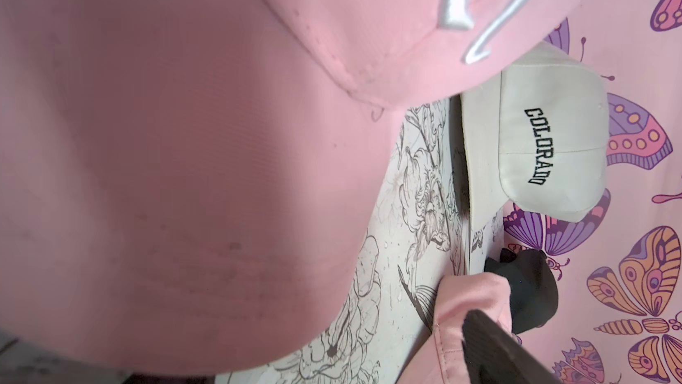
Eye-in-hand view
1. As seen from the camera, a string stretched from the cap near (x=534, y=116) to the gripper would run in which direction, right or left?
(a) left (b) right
(a) left
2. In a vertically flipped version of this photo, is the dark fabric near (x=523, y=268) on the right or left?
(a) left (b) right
(b) right
